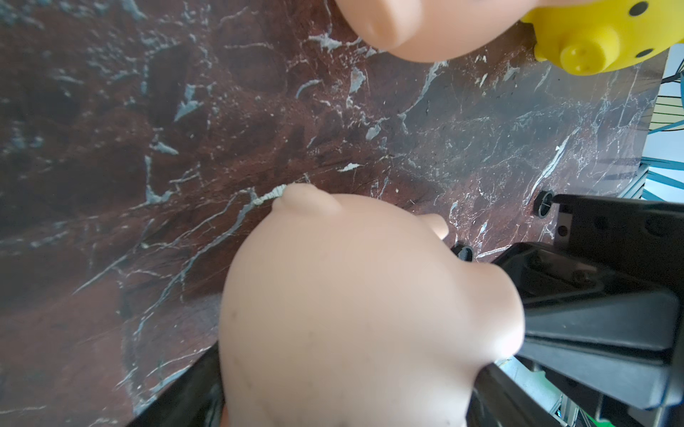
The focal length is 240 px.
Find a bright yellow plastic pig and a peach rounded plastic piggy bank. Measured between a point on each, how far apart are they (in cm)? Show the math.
Bright yellow plastic pig: pixel (597, 37), depth ≈ 16.1 cm
Peach rounded plastic piggy bank: pixel (409, 326), depth ≈ 6.7 cm
Offset across the image ≈ 20.8 cm
Depth offset = 16.1 - 6.7 = 9.4 cm
Straight-line distance = sqrt(offset across the image^2 + depth offset^2) = sqrt(20.8^2 + 9.4^2) = 22.8 cm
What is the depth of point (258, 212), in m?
0.14
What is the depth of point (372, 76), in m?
0.15
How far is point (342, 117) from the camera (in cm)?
14.9
